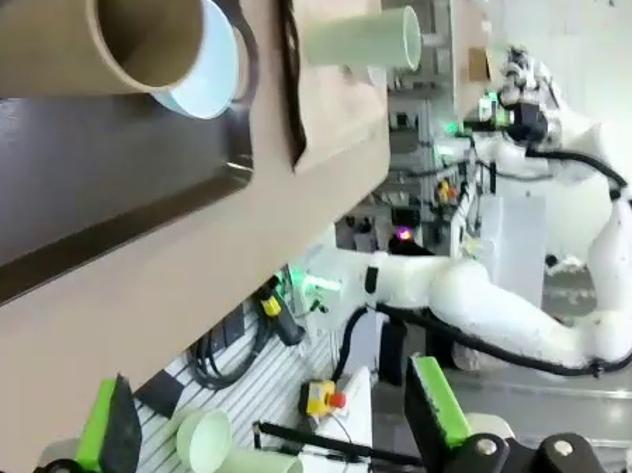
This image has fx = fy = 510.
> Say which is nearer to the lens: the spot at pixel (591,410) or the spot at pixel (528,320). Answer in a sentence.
The spot at pixel (528,320) is closest.
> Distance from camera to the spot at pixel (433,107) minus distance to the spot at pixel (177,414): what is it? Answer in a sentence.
It's 183.5 centimetres farther away.
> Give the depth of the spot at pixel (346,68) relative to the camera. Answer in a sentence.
It's roughly 87.3 centimetres from the lens.
